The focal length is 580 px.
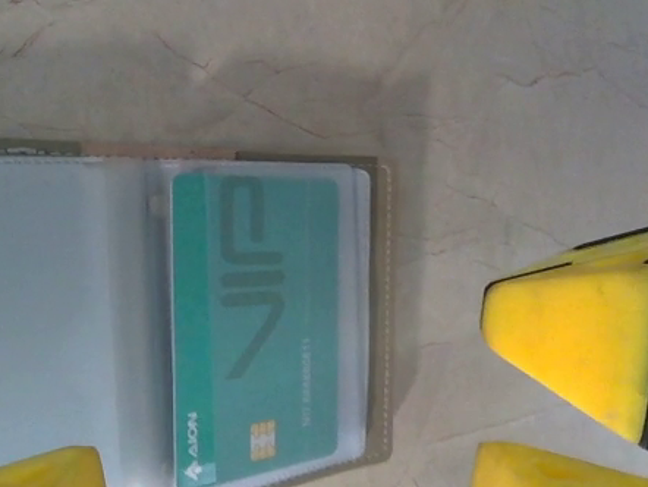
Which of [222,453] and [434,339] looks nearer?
[222,453]

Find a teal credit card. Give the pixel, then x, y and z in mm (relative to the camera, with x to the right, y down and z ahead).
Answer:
(258, 329), at (-19, 25, 164)

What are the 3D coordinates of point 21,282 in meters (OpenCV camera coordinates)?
(-0.074, 0.009, 0.134)

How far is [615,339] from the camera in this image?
115 mm

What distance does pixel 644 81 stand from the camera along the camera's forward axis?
29.9 centimetres

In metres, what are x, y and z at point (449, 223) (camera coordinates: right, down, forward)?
(0.047, -0.007, 0.222)

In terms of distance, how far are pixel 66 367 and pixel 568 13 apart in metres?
0.25

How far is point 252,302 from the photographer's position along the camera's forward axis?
0.16 meters

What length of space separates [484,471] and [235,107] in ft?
0.39

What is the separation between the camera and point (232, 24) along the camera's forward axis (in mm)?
166

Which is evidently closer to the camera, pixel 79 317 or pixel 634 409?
pixel 634 409

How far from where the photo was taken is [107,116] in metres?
0.15

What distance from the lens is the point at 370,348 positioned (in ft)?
0.63

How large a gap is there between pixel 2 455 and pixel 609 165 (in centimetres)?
27.7

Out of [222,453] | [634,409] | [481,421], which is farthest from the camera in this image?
[481,421]

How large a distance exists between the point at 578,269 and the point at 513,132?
0.13m

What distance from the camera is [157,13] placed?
153mm

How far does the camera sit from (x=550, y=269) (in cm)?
14.3
